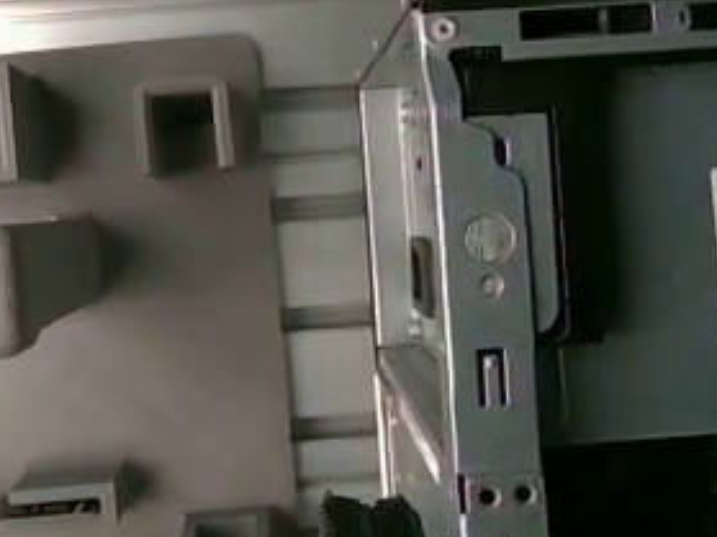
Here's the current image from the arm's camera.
1. How far do you reckon point (75, 52) is from the grey fixture plate at (119, 327)? A rough figure will do.
about 0.10 metres
2. How far do you reckon point (661, 186) is from point (296, 253)? A rough figure will do.
about 0.18 metres
3. How far do you reckon point (91, 533) is from point (499, 224)? A rough figure will do.
about 0.23 metres
4. How far do you reckon point (276, 533) is from point (440, 224)? A rough figure will do.
about 0.20 metres
5. Give me the depth of the grey fixture plate at (119, 327). A rough figure will do.
about 0.36 metres
6. depth from camera for point (276, 533)
A rough figure will do.
about 0.36 metres
